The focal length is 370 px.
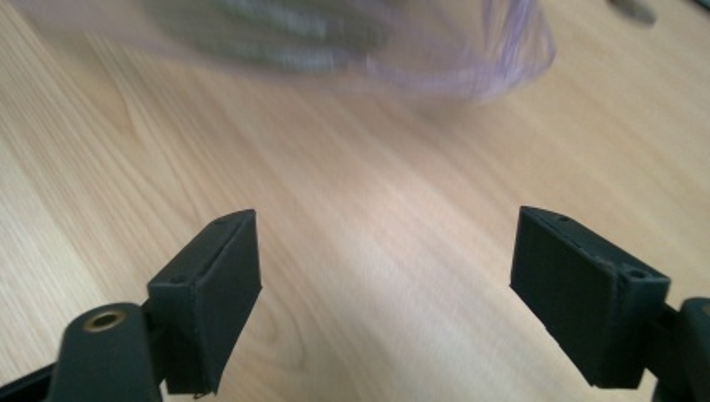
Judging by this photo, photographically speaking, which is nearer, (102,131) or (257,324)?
(257,324)

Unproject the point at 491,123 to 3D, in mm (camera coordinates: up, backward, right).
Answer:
(44, -207, 78)

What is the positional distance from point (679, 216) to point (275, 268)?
0.225 meters

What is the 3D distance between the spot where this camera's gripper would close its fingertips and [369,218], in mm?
47

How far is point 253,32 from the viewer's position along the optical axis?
187mm

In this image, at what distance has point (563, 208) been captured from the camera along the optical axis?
0.188m

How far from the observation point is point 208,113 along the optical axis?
6.56 inches

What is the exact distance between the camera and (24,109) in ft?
0.483

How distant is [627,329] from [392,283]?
0.090 m

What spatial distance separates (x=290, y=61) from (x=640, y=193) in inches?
8.30

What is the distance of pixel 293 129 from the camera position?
0.173 metres

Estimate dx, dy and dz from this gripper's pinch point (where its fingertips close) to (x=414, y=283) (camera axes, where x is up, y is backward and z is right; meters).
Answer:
(-0.028, -0.037, 0.016)

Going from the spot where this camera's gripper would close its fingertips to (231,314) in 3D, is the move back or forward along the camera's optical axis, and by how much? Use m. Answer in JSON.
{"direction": "back", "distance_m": 0.034}

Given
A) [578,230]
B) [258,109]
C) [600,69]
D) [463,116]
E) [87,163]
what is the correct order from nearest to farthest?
[578,230] < [87,163] < [258,109] < [463,116] < [600,69]

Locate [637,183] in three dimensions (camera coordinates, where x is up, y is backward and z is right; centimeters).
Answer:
(1.0, -21.1, 16.5)

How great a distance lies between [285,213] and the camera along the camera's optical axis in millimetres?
152

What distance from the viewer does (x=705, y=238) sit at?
7.96 inches

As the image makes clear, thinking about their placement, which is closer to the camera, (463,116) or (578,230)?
(578,230)

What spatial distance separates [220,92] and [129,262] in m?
0.087

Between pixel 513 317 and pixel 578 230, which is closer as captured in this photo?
pixel 578 230

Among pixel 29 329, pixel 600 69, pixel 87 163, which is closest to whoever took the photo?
pixel 29 329

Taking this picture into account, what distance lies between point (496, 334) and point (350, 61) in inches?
6.14

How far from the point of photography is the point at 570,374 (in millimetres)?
145

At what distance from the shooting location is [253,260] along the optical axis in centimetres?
9.4

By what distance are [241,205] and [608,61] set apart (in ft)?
0.933

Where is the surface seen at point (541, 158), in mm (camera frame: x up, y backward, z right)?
(24, -202, 105)

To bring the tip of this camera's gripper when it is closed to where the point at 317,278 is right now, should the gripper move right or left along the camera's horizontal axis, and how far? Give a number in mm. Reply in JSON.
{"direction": "left", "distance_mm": 23}
